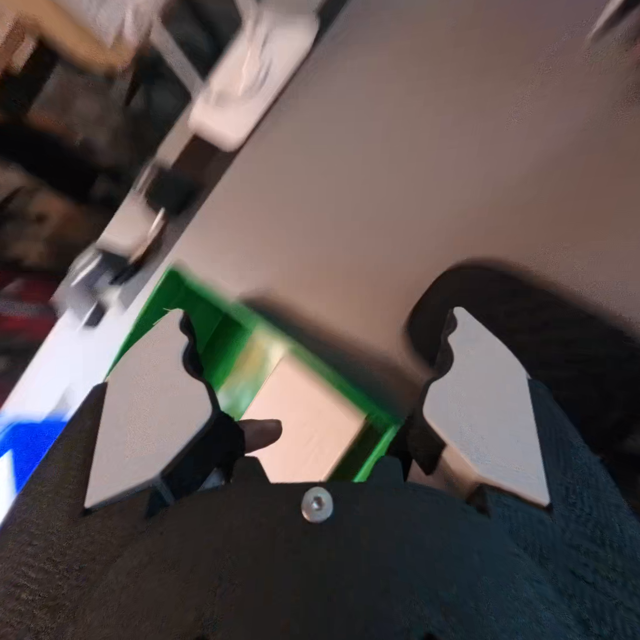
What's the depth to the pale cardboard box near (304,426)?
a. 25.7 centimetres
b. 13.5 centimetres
a. 25.7 centimetres
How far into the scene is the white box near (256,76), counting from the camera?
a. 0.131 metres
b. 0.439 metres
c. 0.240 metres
b. 0.439 metres
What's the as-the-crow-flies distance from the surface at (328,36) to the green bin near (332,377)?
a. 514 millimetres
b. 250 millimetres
a. 514 millimetres
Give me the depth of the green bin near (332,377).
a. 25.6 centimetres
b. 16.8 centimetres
a. 25.6 centimetres
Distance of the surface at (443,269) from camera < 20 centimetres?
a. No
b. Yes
a. No
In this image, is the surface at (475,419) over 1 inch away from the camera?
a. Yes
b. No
a. Yes
